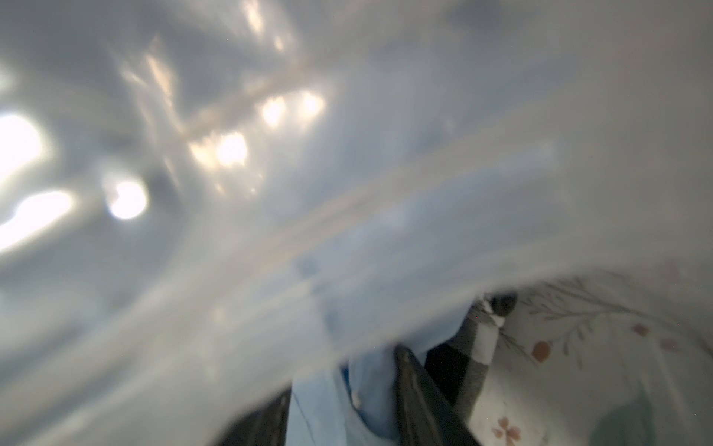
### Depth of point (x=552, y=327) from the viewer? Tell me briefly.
Depth: 106 mm.

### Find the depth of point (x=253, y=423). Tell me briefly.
66 mm.

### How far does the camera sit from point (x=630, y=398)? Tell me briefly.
Point (x=630, y=398) sits about 88 mm away.

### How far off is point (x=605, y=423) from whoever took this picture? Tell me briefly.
It's 90 mm away.

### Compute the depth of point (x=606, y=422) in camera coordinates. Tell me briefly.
90 mm or so.

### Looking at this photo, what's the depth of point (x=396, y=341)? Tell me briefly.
About 95 mm from the camera.

